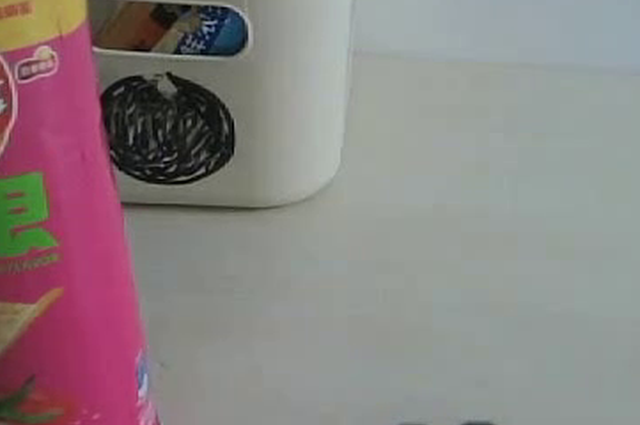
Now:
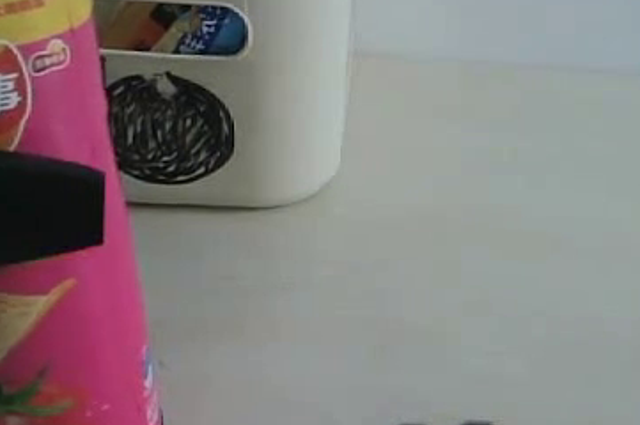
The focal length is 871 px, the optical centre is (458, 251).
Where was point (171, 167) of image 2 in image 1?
[171, 167]
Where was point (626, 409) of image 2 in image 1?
[627, 415]
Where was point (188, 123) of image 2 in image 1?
[189, 123]
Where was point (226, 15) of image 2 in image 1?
[226, 15]
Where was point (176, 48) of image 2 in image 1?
[177, 49]
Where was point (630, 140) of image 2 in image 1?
[635, 140]
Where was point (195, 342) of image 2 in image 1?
[193, 345]
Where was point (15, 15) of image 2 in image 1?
out of view
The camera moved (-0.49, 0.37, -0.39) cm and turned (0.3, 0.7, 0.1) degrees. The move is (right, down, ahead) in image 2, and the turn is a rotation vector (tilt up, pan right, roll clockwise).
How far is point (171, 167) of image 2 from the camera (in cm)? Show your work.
Match in image 1: (171, 167)
Lens distortion: small
Without the rotation = (171, 167) rotated by (-0.3, -0.7, -0.1) degrees = (159, 172)
Disparity in x = 159 - 171 = -12 px
Pixels from centre = 159 - 458 = -299 px
Depth = (focal length · move right - pixels from centre · move ahead) / disparity = (871 · (-0.49) - (-299) · (-0.39)) / (-12) = (-426.79 - 116.61) / (-12) = -543.4 / (-12) = 45.3 cm
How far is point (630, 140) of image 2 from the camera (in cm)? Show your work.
Match in image 1: (635, 140)
Lens distortion: small
Without the rotation = (635, 140) rotated by (-0.3, -0.7, -0.1) degrees = (624, 145)
Disparity in x = 624 - 630 = -6 px, too small to triangulate
Depth ≈ 57.8 cm
